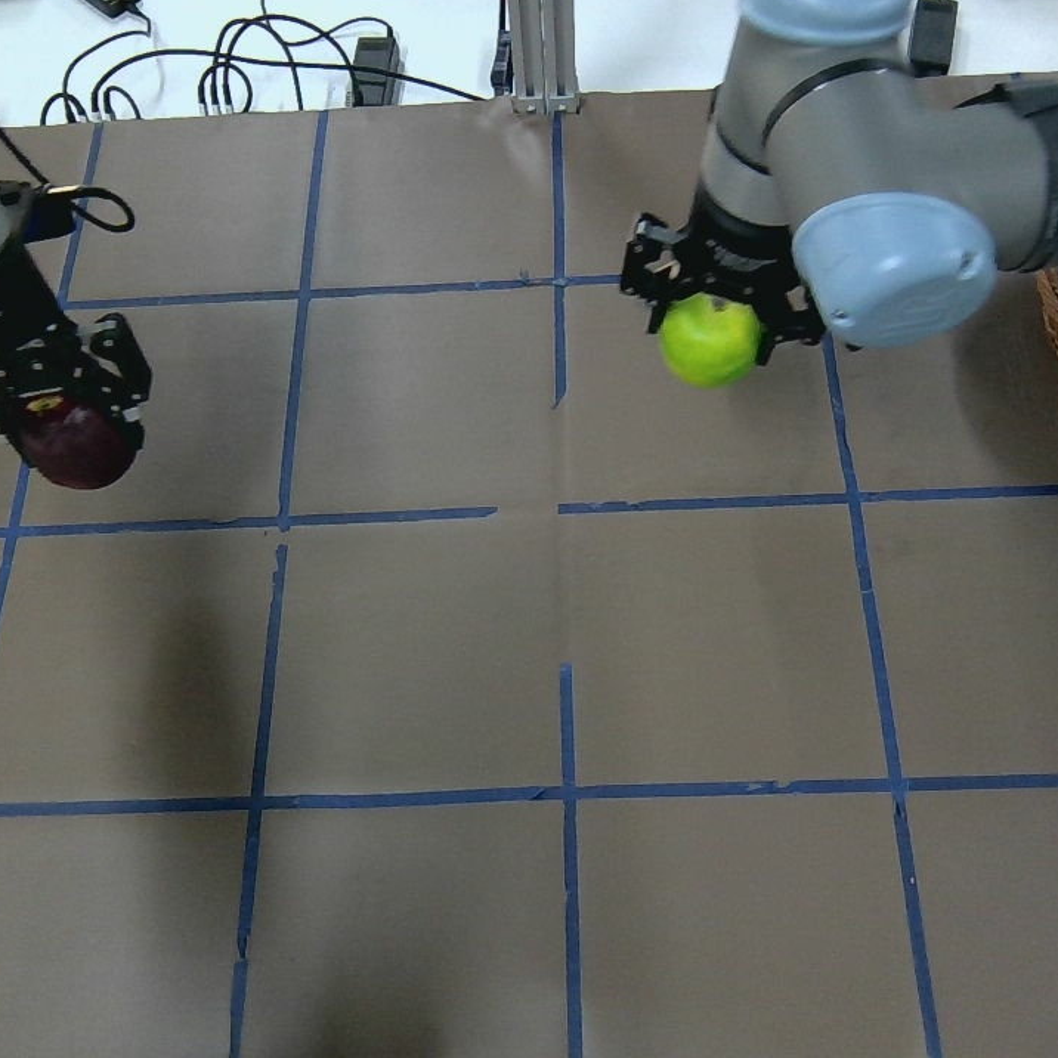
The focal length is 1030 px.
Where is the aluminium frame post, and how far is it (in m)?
(543, 27), 0.974 m
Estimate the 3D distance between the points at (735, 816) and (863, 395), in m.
0.388
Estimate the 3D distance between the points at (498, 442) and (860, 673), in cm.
36.0
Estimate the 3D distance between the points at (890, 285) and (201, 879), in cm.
64.0
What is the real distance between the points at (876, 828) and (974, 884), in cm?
7.5
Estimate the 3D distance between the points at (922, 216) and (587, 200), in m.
0.640
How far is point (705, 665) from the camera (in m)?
0.824
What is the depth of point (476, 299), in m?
0.982
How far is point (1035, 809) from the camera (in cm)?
76.5
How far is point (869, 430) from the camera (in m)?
0.900
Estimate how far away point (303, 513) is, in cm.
89.6
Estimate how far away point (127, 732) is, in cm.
82.7
